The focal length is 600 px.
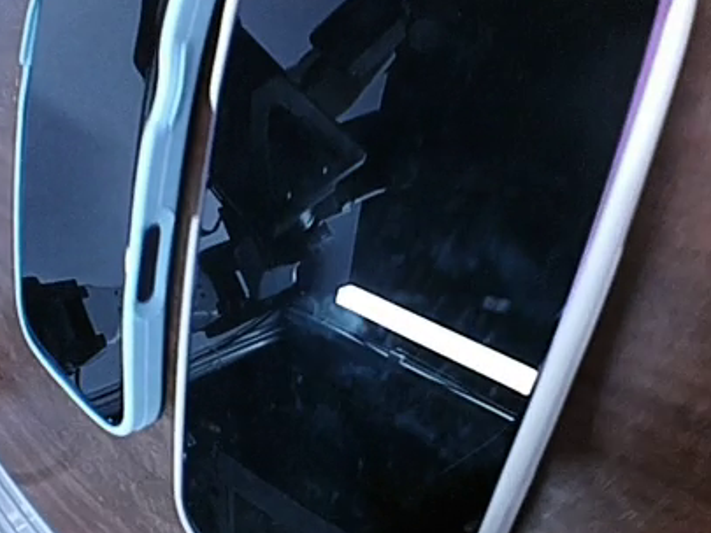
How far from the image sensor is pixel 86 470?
194mm

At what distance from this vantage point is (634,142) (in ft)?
0.23

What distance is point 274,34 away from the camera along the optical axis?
0.323 ft

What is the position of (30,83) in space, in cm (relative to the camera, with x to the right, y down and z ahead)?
(-9.8, -5.5, 15.6)

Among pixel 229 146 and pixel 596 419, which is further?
pixel 229 146

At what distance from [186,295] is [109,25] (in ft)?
0.23

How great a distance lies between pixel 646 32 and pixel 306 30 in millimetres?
55

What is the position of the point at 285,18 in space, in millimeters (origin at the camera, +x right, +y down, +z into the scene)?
(-13, -43, 97)

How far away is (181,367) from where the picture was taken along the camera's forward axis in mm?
127

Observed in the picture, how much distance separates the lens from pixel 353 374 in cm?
10.1

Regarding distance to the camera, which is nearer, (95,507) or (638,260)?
(638,260)

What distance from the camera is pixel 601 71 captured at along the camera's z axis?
7.0 cm

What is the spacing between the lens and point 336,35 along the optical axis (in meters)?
0.09

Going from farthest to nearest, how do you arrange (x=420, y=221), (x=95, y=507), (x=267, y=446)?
(x=95, y=507) → (x=267, y=446) → (x=420, y=221)

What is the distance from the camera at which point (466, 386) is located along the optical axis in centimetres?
8.8

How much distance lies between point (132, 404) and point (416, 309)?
0.09 metres

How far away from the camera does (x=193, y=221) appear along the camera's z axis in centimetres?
12.8

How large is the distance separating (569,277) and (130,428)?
4.76 inches

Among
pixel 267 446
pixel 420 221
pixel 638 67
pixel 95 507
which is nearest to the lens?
pixel 638 67

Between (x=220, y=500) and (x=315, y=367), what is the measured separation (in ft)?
0.16

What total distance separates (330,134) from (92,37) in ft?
0.27

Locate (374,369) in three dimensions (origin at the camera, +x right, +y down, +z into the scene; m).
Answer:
(0.003, 0.017, 0.098)
